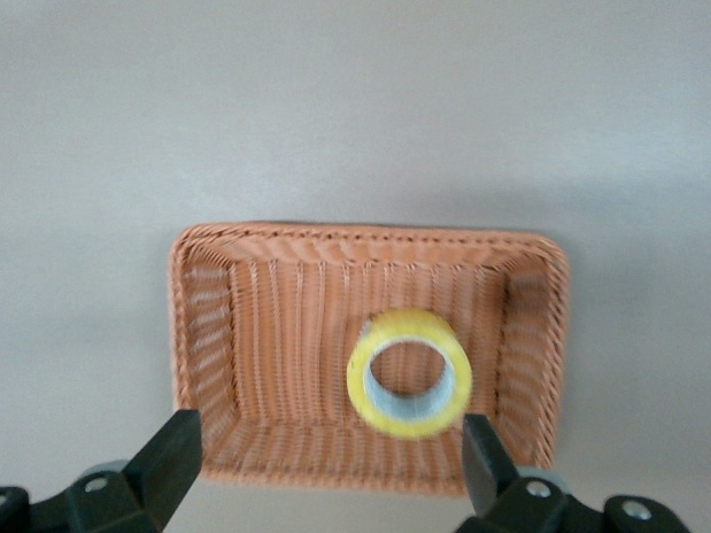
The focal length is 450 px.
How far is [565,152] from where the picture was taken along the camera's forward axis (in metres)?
0.413

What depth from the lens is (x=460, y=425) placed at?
1.514 feet

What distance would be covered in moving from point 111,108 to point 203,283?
192 mm

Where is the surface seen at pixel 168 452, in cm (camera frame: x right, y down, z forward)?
(-5.3, 5.2, 12.5)

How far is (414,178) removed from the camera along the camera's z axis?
1.392ft

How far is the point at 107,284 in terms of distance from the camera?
17.91 inches

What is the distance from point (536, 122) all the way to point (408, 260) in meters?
0.175

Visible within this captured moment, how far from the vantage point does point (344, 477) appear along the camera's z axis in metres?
0.418

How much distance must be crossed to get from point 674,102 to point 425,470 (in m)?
0.414

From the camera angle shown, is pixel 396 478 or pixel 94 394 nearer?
pixel 396 478

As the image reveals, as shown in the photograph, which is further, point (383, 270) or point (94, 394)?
point (94, 394)

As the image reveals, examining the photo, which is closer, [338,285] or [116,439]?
[338,285]

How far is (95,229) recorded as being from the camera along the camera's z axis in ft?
1.466

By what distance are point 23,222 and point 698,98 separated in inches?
25.96

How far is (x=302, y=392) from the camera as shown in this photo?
1.512 ft

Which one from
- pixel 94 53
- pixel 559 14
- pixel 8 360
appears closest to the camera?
pixel 559 14

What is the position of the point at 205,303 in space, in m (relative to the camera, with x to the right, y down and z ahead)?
(-0.142, 0.035, 0.422)

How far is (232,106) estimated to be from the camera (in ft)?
1.389

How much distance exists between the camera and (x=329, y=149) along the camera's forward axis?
424 millimetres

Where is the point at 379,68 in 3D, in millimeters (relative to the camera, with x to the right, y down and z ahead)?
(22, -183, 412)

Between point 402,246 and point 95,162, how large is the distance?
1.022 ft

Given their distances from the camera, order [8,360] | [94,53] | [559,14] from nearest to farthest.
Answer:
[559,14], [94,53], [8,360]
